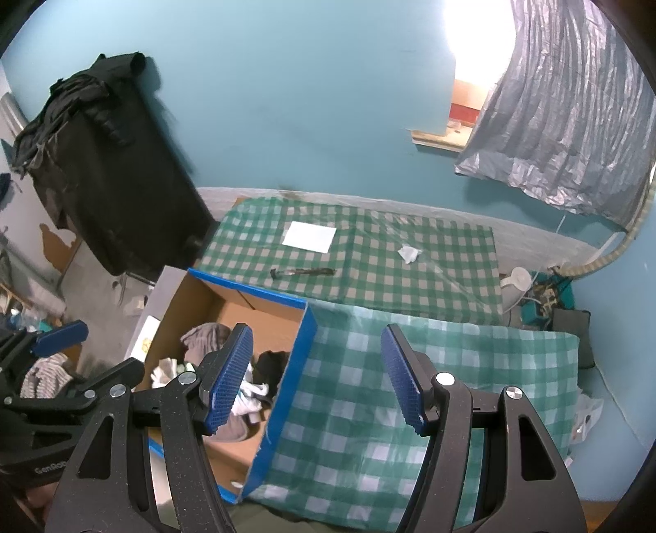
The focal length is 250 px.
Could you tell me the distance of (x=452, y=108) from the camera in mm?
613

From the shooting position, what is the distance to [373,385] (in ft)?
1.21

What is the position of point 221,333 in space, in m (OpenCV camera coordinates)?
(-0.162, 0.116, 0.394)

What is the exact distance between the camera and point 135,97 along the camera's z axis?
2.076ft

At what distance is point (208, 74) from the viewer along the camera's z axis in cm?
61.3

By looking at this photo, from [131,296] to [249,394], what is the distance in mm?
1575

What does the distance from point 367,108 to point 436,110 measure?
0.677 ft

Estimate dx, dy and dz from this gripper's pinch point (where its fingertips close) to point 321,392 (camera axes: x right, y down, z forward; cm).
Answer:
(0.5, 16.8, 24.4)

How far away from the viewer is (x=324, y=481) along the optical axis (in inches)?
11.42

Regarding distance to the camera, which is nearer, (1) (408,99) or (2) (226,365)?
(2) (226,365)

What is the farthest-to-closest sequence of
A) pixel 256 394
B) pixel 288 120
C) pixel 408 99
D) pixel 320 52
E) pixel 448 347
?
pixel 288 120 → pixel 408 99 → pixel 320 52 → pixel 448 347 → pixel 256 394

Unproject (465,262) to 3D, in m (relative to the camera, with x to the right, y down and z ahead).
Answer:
(0.546, -0.010, 0.819)

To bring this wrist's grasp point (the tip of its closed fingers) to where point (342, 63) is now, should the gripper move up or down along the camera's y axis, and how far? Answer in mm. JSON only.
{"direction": "up", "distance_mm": 590}

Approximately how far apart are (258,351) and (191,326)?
0.445ft

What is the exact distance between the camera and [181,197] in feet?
3.57

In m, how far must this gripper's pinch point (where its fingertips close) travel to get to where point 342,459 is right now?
0.32

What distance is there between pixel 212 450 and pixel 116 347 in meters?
1.45

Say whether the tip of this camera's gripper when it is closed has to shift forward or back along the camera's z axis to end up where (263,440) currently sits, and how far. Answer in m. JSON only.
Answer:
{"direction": "forward", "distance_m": 0.119}

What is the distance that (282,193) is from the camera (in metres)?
1.07

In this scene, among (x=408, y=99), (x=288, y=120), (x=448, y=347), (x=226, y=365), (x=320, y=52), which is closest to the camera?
(x=226, y=365)

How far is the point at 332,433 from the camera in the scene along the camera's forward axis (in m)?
0.34

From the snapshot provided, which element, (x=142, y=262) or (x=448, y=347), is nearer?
(x=448, y=347)

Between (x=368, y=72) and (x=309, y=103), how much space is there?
0.22m

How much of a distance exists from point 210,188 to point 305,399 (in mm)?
1119

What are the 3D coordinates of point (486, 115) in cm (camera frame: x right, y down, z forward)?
(43.5, -38.5, 45.8)

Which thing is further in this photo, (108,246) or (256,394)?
(108,246)

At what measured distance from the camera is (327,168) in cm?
89.3
